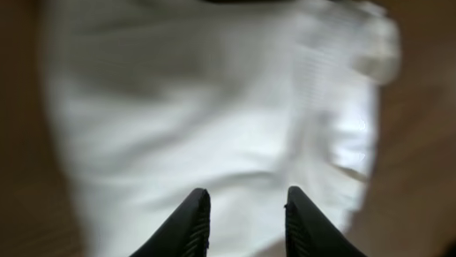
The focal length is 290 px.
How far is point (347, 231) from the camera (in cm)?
27.3
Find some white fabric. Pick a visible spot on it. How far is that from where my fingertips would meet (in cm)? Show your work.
Where the fingertips would meet: pixel (238, 201), depth ≈ 9.5 cm
White fabric: pixel (213, 96), depth ≈ 20.7 cm
Ahead = object depth - fingertip depth = 20.7 - 9.5 = 11.2 cm
Right of the fingertips ≈ -2.0 cm
Down from the fingertips ≈ -3.6 cm
Distance = sqrt(ahead^2 + right^2 + down^2) = sqrt(11.2^2 + (-2.0)^2 + (-3.6)^2) = 11.9 cm
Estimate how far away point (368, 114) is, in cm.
24.7
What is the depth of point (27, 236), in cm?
19.7
